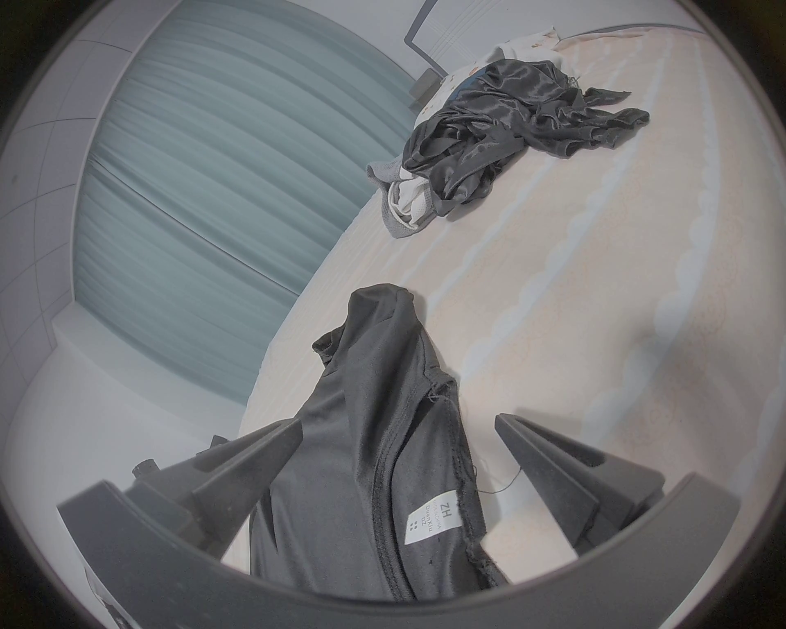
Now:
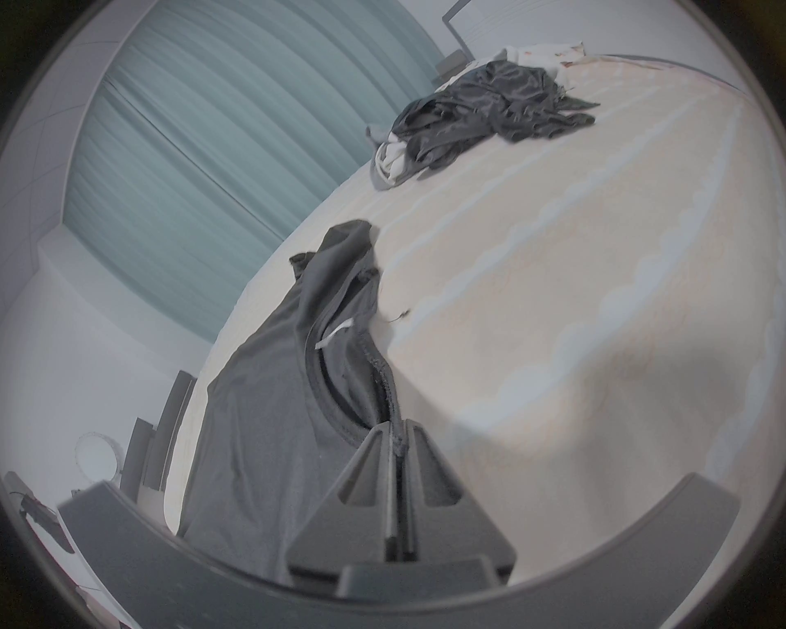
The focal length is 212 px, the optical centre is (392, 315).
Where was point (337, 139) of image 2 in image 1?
[332, 186]
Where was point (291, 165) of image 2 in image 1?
[292, 219]
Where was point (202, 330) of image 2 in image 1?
[229, 392]
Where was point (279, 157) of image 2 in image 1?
[279, 214]
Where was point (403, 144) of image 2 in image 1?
[421, 179]
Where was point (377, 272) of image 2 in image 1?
[449, 380]
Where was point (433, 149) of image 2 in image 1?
[463, 180]
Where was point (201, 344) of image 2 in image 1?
[231, 406]
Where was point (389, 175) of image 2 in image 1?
[410, 218]
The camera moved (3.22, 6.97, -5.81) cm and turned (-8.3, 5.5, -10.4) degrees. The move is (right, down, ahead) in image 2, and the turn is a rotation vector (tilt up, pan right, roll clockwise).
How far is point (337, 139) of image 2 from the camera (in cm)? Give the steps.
Match in image 1: (332, 186)
Lens distortion: too large to triangulate
Depth by eye ≈ 110.0 cm
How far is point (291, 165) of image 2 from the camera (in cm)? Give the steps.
Match in image 1: (292, 219)
Lens distortion: too large to triangulate
Depth by eye ≈ 114.7 cm
